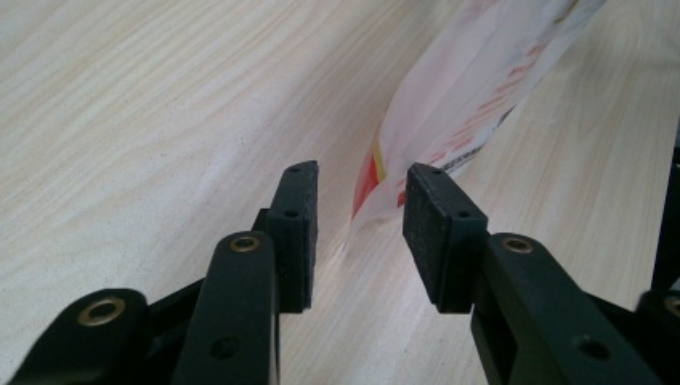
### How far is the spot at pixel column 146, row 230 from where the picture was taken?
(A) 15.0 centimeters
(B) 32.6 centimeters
(A)

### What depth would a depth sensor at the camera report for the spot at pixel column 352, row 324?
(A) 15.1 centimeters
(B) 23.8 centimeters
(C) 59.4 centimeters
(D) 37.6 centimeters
(A)

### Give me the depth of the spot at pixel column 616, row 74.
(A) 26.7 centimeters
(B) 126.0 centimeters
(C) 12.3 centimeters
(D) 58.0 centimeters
(A)

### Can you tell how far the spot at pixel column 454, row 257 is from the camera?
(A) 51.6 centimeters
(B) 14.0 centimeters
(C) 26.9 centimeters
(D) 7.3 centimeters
(D)

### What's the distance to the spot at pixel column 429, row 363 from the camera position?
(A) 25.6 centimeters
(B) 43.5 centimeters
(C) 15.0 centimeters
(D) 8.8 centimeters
(C)

